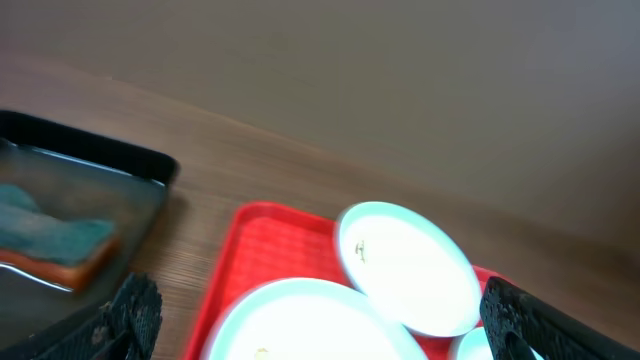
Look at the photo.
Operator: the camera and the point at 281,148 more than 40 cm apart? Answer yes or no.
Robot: Yes
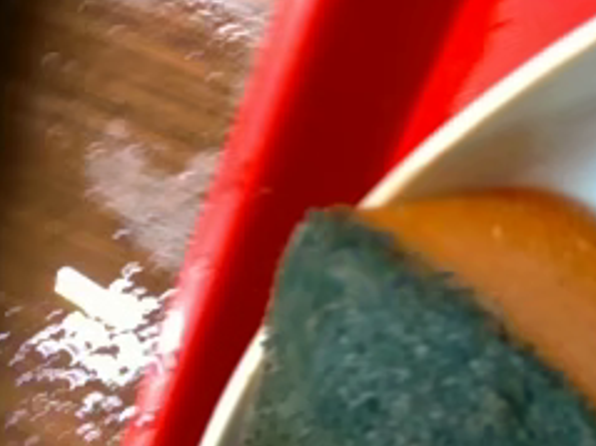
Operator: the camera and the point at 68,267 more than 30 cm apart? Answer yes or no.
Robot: No
